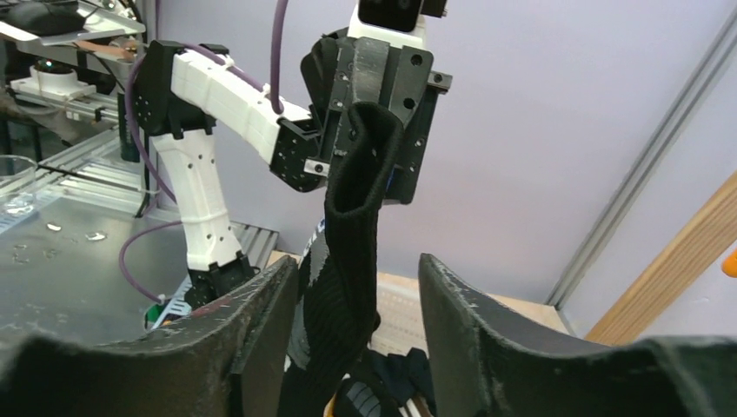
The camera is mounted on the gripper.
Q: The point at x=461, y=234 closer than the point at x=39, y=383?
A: no
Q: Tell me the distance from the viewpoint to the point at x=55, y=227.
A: approximately 72.5 centimetres
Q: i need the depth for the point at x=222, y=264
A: approximately 54.5 centimetres
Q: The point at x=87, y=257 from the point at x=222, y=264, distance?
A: approximately 33.4 centimetres
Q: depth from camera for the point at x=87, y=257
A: approximately 68.2 centimetres
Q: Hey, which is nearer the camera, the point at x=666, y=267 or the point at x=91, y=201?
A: the point at x=666, y=267
